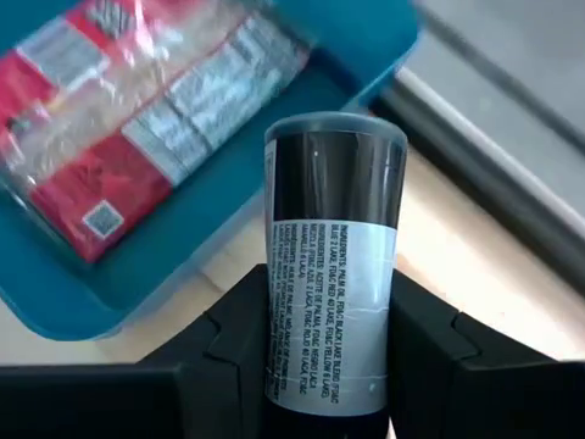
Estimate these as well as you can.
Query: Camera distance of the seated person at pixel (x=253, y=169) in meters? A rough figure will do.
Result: Not visible
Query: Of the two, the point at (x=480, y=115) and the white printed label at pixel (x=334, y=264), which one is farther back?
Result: point at (x=480, y=115)
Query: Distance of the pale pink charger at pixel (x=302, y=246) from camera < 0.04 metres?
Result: Pale pink charger not found
